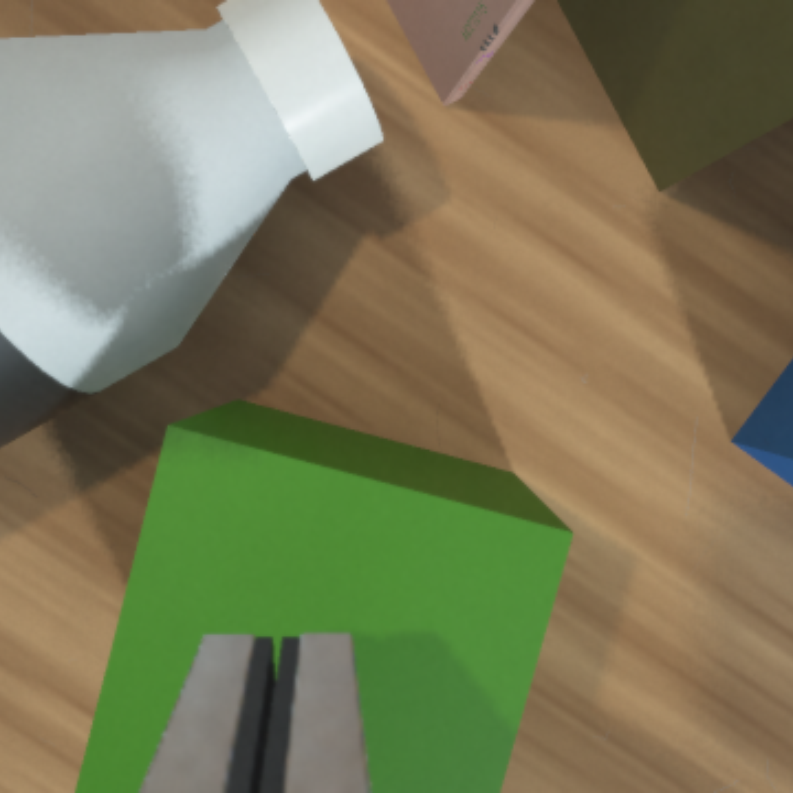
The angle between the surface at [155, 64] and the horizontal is 35°.
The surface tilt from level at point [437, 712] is 0°.
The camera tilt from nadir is 3°.
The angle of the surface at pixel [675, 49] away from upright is 0°.
